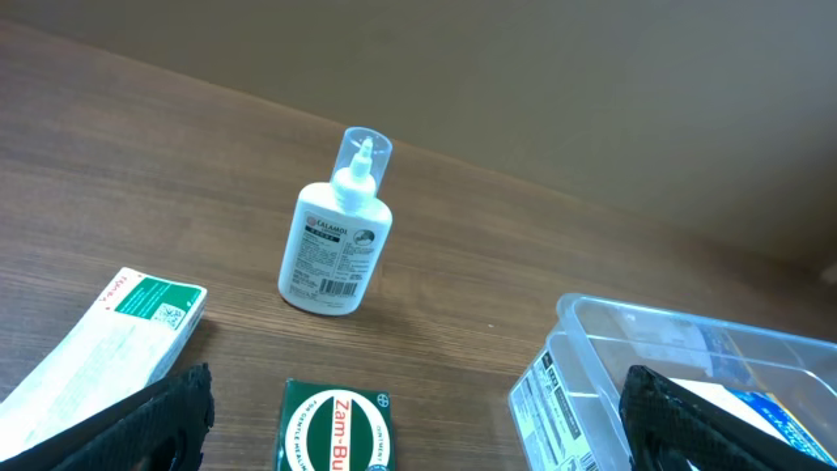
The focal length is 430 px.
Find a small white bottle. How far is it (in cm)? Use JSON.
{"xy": [341, 224], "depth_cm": 26.5}
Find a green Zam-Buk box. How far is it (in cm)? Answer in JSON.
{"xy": [335, 425], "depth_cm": 22.4}
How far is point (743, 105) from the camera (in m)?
0.627
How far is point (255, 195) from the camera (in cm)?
39.5
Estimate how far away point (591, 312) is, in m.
0.266
